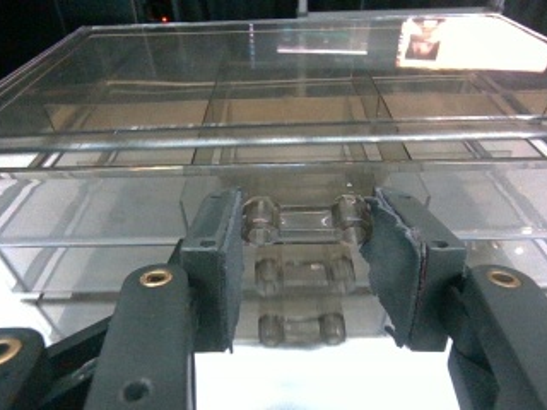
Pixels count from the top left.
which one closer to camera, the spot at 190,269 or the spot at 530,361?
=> The spot at 530,361 is nearer the lens.
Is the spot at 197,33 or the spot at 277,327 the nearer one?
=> The spot at 277,327 is closer to the camera.
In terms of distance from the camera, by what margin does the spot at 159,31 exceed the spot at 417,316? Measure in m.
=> Just about 0.139 meters.
